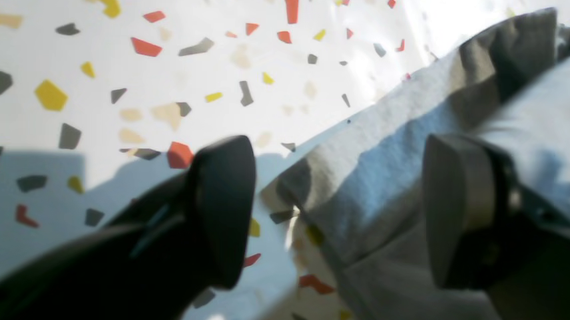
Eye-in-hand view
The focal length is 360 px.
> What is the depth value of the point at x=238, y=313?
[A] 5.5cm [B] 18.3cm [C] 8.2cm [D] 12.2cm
B
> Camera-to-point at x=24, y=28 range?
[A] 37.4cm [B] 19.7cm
B
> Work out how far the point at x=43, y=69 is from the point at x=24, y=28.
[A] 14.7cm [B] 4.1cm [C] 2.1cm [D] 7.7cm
C
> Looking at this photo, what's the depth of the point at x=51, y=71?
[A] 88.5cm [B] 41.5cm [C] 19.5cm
C
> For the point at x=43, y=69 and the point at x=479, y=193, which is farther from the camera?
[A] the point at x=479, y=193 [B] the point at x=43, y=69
B
